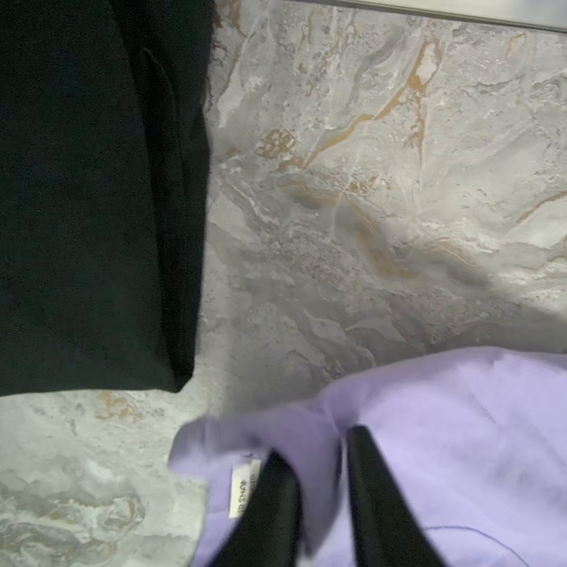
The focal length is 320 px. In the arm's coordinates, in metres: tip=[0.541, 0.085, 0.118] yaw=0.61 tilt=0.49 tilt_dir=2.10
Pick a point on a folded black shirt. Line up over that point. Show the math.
Folded black shirt: pixel (26, 197)
Going straight down, the gripper lands at: (319, 357)
Offset right in the picture ≈ -0.150 m
Offset up in the picture ≈ 0.086 m
Picture right, in the arm's axes = (cos(yaw), sin(yaw)) = (cos(0.61), sin(0.61)) = (0.820, 0.573)
Picture up, in the arm's axes = (-sin(yaw), cos(yaw)) = (-0.573, 0.820)
Move = offset right * picture right + offset up * picture up = -0.150 * (0.820, 0.573) + 0.086 * (-0.573, 0.820) = (-0.172, -0.015) m
Target = tip + move = (0.541, 0.085) + (-0.172, -0.015) = (0.369, 0.070) m
Distance to move = sqrt((-0.172)^2 + (-0.015)^2) = 0.173 m
Lined up before the move (within 0.02 m)? 0.173 >= 0.02, so no
